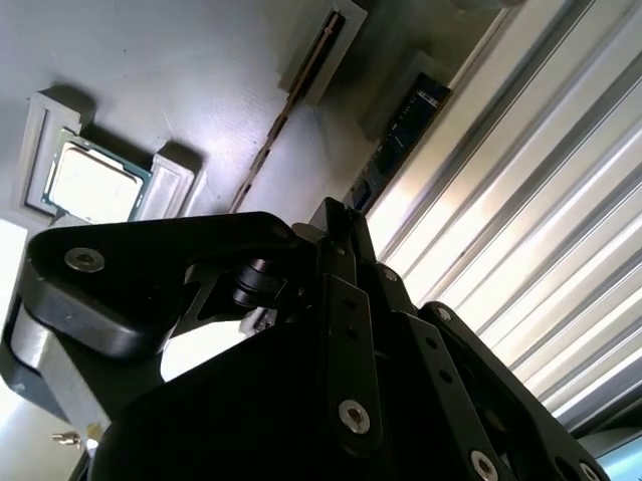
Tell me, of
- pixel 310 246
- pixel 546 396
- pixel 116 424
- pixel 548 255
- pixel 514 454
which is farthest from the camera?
pixel 546 396

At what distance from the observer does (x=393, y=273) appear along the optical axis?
4.84 inches

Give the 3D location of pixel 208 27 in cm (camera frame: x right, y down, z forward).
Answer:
(-4.2, -8.0, 14.8)

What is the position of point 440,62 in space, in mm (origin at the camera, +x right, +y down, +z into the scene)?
(47, -71, 157)

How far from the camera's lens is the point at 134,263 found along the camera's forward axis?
78 mm

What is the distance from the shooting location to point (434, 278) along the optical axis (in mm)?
215

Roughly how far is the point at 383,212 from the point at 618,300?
0.150 metres

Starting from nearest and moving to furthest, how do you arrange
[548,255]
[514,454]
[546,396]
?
[514,454] < [548,255] < [546,396]

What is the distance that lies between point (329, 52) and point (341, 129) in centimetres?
3.7

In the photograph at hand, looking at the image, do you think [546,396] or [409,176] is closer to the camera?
[409,176]

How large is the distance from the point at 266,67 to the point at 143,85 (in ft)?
0.165

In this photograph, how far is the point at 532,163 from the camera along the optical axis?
183 millimetres

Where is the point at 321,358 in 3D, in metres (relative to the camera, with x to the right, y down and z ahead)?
(0.000, 0.021, 0.071)

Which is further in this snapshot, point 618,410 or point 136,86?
point 618,410

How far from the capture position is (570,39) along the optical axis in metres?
0.157

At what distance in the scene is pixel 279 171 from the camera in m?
0.177

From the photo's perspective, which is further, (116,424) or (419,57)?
(419,57)

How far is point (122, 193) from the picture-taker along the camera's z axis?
6.59 inches

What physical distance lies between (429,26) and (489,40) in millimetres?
27

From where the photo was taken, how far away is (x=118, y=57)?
15.2 cm

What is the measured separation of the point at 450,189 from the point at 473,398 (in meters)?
0.115

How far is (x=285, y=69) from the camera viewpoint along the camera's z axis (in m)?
0.155
